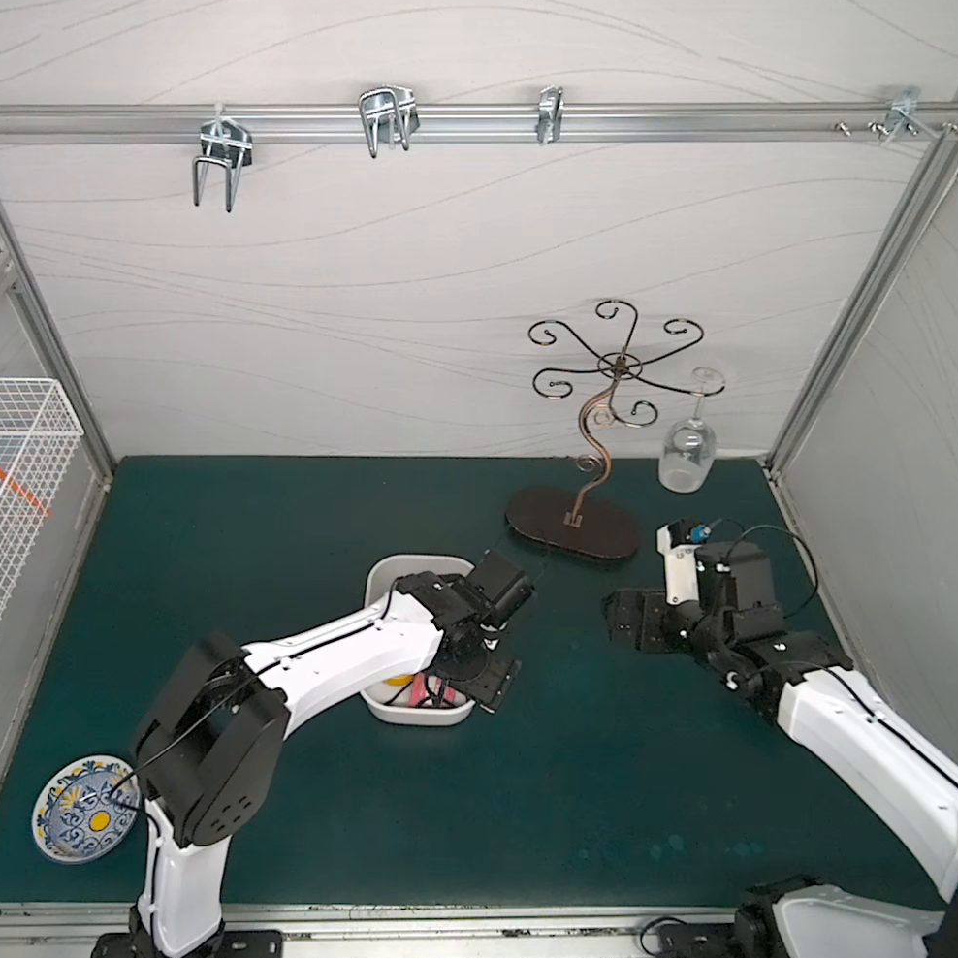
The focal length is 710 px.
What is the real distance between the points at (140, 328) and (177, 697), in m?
0.720
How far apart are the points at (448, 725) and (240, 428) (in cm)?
62.7
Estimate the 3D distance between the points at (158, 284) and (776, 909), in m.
1.043
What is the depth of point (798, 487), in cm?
125.0
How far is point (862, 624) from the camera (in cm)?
107.1
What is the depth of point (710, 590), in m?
0.668
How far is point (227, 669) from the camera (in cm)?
50.4
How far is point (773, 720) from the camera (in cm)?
59.8
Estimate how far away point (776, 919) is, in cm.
64.9
